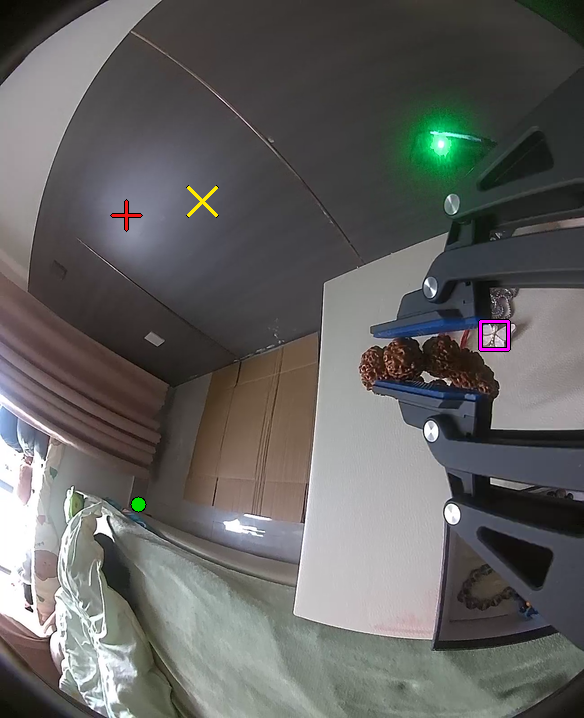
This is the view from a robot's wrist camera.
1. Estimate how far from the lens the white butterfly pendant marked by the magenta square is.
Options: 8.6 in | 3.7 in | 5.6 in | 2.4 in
8.6 in
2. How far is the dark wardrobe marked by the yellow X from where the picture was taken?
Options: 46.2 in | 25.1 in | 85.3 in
25.1 in
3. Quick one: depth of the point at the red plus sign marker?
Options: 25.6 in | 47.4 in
25.6 in
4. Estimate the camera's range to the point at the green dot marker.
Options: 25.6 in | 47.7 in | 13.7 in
47.7 in
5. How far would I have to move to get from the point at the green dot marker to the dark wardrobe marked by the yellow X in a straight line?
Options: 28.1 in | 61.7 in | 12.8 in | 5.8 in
61.7 in
